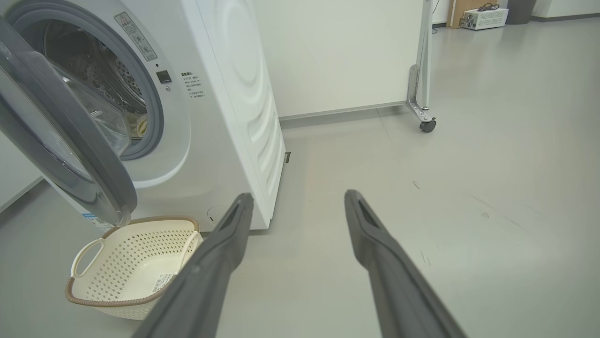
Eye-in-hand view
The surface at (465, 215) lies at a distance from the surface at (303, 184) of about 49.1 cm.
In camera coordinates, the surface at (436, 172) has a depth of 77.9 cm.
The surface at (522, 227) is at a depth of 56.7 cm.
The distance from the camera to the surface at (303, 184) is 84.4 cm.
